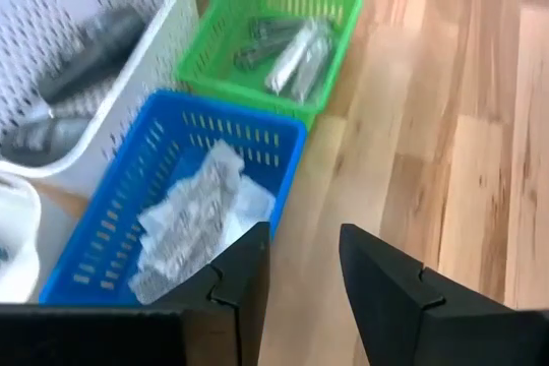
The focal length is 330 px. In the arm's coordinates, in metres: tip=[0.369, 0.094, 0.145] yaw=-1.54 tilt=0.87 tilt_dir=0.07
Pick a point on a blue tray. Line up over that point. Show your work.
Blue tray: pixel (193, 153)
Where the gripper would land: (302, 310)
Error right in the picture ≈ -0.084 m
Error up in the picture ≈ 0.120 m
Picture right, in the arm's axes = (cos(yaw), sin(yaw)) = (cos(-1.54), sin(-1.54)) = (0.031, -1.000)
Picture up, in the arm's axes = (-sin(yaw), cos(yaw)) = (1.000, 0.031)
Move = error right × picture right + error up × picture up = -0.084 × (0.031, -1.000) + 0.120 × (1.000, 0.031) = (0.117, 0.088) m
New position = tip + move = (0.369, 0.094) + (0.117, 0.088) = (0.486, 0.182) m
Length of the move = √(0.117² + 0.088²) = 0.146 m
Lined up before the move (within 0.02 m)? 0.146 ≥ 0.02, so no
